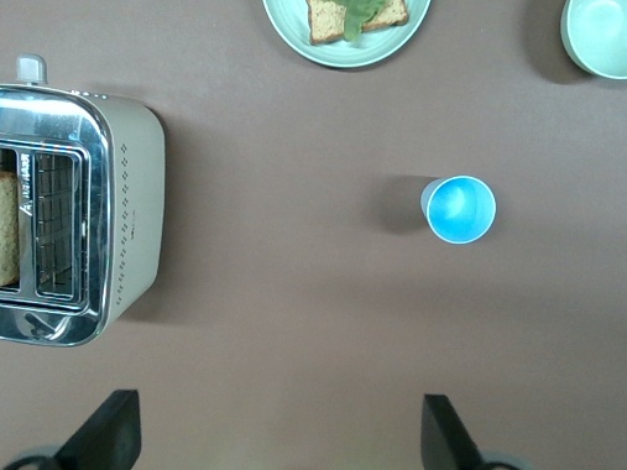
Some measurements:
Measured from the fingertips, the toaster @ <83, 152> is 362 mm away.
